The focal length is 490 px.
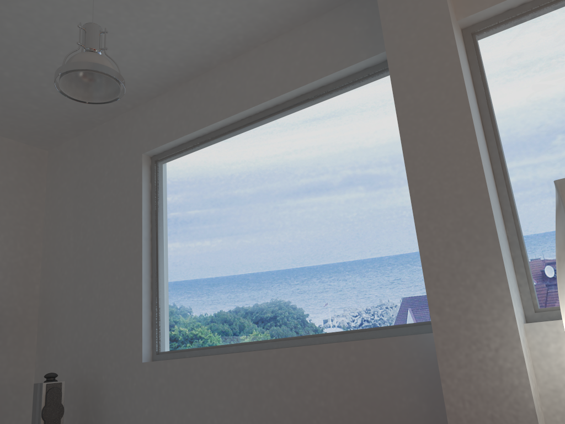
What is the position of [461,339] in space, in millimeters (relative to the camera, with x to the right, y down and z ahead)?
(883, 630, 2412)

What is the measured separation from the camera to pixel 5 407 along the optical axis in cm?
437

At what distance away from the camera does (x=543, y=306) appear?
2.53 meters

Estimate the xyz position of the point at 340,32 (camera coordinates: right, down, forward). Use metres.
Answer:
(0.41, -1.26, 3.44)

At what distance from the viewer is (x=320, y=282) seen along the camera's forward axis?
328cm

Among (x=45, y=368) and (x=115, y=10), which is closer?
(x=115, y=10)

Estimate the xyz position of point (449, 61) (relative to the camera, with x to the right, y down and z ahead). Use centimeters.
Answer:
(94, -84, 273)

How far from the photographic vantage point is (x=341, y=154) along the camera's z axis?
3391 millimetres

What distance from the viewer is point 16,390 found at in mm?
4483

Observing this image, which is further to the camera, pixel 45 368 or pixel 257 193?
pixel 45 368

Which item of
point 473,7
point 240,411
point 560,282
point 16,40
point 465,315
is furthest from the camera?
point 16,40

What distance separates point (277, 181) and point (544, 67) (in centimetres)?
186

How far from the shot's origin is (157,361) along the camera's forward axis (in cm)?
380

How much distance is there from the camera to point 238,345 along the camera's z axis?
3.54m

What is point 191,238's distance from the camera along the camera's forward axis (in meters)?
4.03

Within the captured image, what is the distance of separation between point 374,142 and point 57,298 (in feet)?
11.1

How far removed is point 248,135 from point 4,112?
93.2 inches

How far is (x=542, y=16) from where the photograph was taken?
2824 mm

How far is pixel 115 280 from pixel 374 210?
2.40 metres

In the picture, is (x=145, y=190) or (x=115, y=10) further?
(x=145, y=190)

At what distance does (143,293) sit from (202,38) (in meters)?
2.09

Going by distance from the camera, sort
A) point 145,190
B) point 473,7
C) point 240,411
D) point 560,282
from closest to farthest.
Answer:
point 560,282 → point 473,7 → point 240,411 → point 145,190

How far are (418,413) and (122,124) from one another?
141 inches
